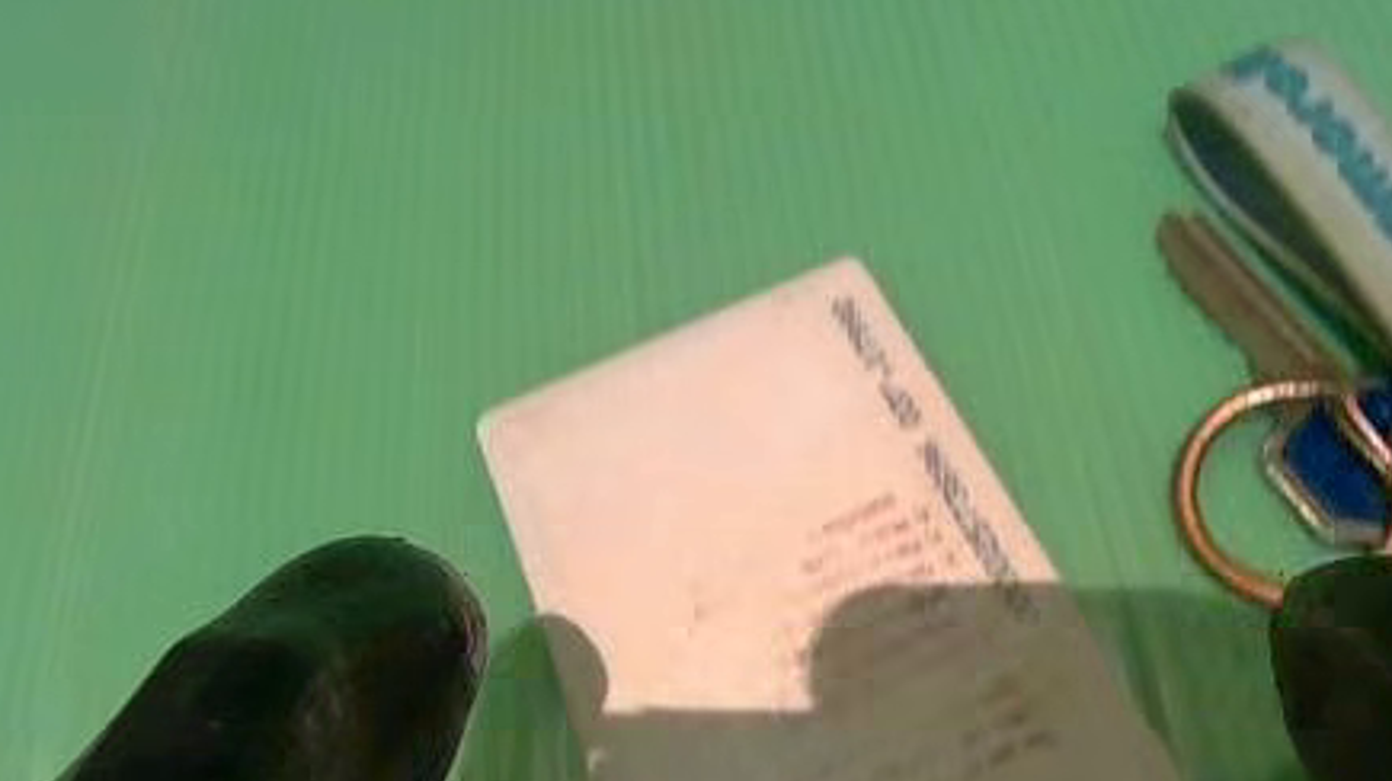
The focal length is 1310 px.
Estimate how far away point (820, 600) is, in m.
0.120
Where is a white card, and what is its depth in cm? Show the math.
Position in the image: (846, 705)
Opposite edges: (586, 764), (1043, 557)
Span in the image = √((1043 − 586)² + (764 − 557)²) = 502 px
Actual span ≈ 4.5 cm
Depth = focal length × actual span ÷ span in the image = 1310 × 4.5 ÷ 502 = 11.7 cm
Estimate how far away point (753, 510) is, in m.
0.127
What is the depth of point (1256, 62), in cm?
13.3
